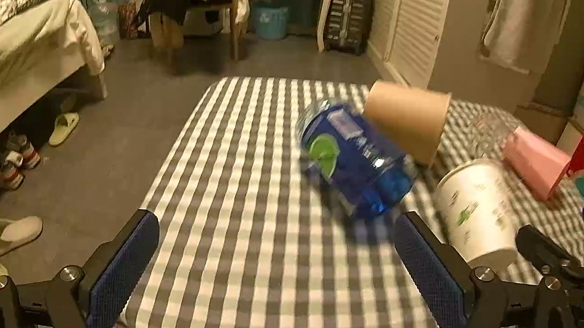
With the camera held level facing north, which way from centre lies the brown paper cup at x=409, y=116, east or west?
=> east
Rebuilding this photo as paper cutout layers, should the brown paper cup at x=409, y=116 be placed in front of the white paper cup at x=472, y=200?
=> no
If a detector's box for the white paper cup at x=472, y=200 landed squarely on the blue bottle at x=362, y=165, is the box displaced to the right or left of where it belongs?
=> left
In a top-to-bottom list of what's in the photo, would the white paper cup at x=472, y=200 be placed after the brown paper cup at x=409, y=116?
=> yes
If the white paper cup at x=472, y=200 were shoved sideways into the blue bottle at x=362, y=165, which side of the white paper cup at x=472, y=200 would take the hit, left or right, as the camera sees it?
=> left
